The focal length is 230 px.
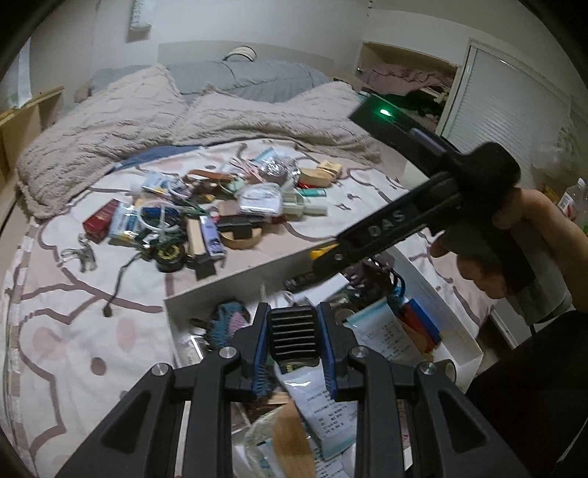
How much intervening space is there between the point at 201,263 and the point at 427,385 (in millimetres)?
277

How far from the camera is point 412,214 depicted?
10.8 centimetres

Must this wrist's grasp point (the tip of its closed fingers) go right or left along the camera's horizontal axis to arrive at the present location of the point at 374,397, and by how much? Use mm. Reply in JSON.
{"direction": "right", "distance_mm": 25}

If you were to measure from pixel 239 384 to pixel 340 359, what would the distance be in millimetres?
38

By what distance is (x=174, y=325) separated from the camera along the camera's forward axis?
0.653 ft

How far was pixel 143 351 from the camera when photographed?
190 mm

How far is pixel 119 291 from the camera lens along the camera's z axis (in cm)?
23.3

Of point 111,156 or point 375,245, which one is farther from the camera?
point 111,156

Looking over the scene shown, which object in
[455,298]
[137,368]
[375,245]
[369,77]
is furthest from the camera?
[369,77]

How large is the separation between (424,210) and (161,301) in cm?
28.4

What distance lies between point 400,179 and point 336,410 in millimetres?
661

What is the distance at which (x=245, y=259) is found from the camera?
319mm

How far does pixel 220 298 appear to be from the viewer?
240 mm

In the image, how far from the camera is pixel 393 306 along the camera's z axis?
0.268 meters

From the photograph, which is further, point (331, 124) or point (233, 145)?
point (331, 124)

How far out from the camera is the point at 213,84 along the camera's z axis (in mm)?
706

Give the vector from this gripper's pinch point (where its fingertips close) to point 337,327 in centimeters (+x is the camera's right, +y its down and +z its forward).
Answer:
(2.1, -0.1, -3.4)

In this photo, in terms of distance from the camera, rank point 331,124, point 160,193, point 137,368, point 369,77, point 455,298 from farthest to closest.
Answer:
1. point 369,77
2. point 331,124
3. point 160,193
4. point 455,298
5. point 137,368

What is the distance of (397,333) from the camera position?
8.77 inches

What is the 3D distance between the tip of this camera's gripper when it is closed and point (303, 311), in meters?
0.022

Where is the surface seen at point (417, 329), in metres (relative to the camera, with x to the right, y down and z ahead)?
(0.169, 0.104, 0.258)

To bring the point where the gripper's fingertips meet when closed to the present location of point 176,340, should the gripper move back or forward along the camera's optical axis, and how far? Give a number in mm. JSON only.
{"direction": "forward", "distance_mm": 51}

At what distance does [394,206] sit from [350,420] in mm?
180

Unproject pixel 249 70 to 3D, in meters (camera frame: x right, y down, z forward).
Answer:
(-0.187, -0.813, 0.759)

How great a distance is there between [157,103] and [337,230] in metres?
0.713

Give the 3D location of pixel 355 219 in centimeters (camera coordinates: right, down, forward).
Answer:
(12.6, -6.3, 42.6)

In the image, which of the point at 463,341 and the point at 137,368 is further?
the point at 463,341
